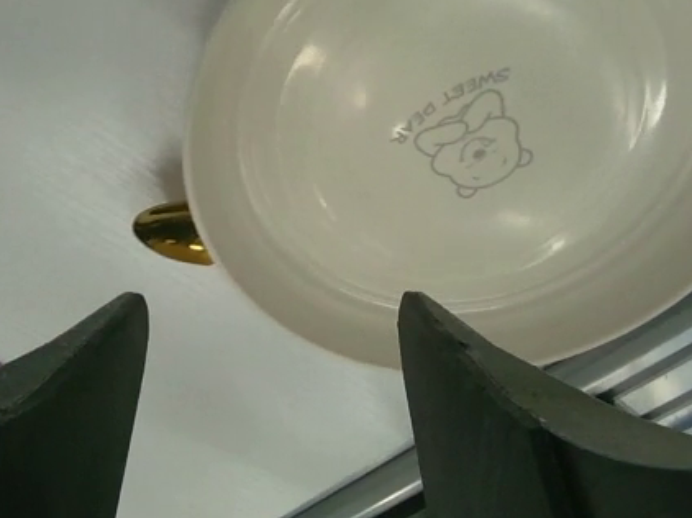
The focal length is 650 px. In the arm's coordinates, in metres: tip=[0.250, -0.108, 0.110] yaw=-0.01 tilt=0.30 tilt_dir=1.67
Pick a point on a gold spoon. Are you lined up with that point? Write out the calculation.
Gold spoon: at (164, 227)
Where the gripper would land: (283, 125)
Error right in the picture ≈ -0.042 m
Error up in the picture ≈ -0.033 m
Picture right, in the arm's axes = (cos(yaw), sin(yaw)) = (cos(-0.01), sin(-0.01)) = (1.000, -0.010)
Picture up, in the arm's axes = (-sin(yaw), cos(yaw)) = (0.010, 1.000)
Move = error right · picture right + error up · picture up = -0.042 · (1.000, -0.010) + (-0.033) · (0.010, 1.000) = (-0.042, -0.033) m
New position = tip + move = (0.250, -0.108) + (-0.042, -0.033) = (0.208, -0.141) m
Distance to move = √((-0.042)² + (-0.033)²) = 0.053 m
Lined up (within 0.02 m)? 0.053 ≥ 0.02, so no
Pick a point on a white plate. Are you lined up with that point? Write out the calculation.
White plate: at (504, 87)
Where the gripper would land: (283, 125)
Error right in the picture ≈ 0.075 m
Error up in the picture ≈ 0.017 m
Picture right, in the arm's axes = (cos(yaw), sin(yaw)) = (cos(-0.01), sin(-0.01)) = (1.000, -0.010)
Picture up, in the arm's axes = (-sin(yaw), cos(yaw)) = (0.010, 1.000)
Move = error right · picture right + error up · picture up = 0.075 · (1.000, -0.010) + 0.017 · (0.010, 1.000) = (0.075, 0.016) m
New position = tip + move = (0.250, -0.108) + (0.075, 0.016) = (0.325, -0.092) m
Distance to move = √(0.075² + 0.016²) = 0.077 m
Lined up (within 0.02 m)? 0.077 ≥ 0.02, so no
